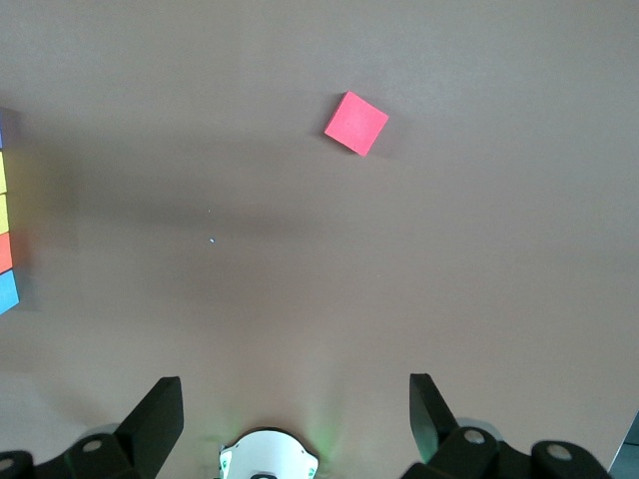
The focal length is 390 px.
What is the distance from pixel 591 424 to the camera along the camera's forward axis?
0.72 m

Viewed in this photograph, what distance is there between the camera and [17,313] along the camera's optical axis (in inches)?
25.55

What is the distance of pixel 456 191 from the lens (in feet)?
1.88

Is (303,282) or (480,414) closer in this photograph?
(303,282)

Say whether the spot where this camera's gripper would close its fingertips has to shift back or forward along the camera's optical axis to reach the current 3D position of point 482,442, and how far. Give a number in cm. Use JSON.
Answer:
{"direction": "back", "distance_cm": 6.3}

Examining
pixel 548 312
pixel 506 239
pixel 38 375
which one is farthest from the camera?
pixel 38 375

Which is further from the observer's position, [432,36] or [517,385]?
[517,385]

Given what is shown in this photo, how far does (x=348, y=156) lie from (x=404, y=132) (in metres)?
0.09

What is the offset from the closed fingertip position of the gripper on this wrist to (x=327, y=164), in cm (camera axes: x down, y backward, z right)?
(-17.2, -39.8, 2.0)

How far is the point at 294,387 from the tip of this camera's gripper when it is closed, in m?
0.57

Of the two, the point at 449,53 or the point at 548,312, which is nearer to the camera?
the point at 449,53

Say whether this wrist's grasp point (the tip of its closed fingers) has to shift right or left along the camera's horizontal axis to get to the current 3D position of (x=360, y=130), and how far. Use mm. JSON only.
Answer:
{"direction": "right", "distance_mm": 60}

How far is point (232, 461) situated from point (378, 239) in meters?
0.49

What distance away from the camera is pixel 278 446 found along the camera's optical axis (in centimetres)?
70.6

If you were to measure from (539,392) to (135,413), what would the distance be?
770 millimetres

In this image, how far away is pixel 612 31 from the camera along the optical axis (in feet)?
1.64

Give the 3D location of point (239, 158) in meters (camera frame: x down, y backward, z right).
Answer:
(-0.120, -0.560, -0.120)

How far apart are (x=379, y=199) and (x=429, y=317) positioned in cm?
22.4

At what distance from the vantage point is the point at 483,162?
22.03 inches

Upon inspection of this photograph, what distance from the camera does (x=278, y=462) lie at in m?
0.68

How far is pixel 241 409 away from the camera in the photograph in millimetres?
715

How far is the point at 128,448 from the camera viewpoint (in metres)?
0.11

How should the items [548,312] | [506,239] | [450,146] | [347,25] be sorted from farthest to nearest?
1. [548,312]
2. [506,239]
3. [450,146]
4. [347,25]

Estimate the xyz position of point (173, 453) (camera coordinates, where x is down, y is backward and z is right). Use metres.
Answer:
(0.419, -0.754, -0.293)

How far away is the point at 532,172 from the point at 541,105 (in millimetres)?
93

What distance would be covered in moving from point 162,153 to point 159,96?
78mm

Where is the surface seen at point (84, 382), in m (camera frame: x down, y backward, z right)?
(0.258, -0.697, -0.432)
